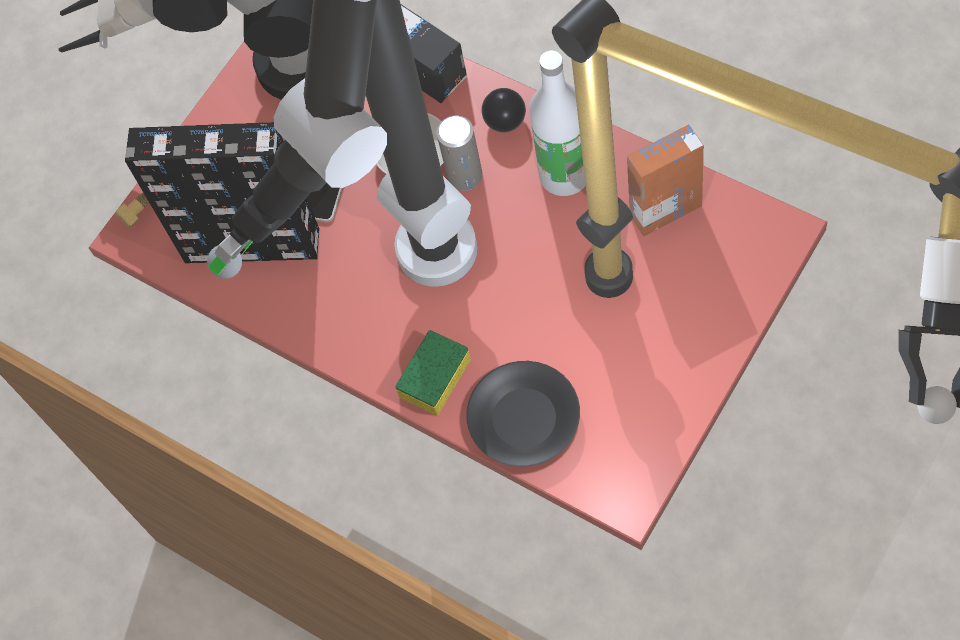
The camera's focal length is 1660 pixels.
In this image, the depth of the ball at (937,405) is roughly 1.9 m.
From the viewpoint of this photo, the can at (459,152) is 2.4 m away.
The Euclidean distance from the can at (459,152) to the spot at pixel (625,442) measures 0.5 m.
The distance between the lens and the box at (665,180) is 2.3 m.
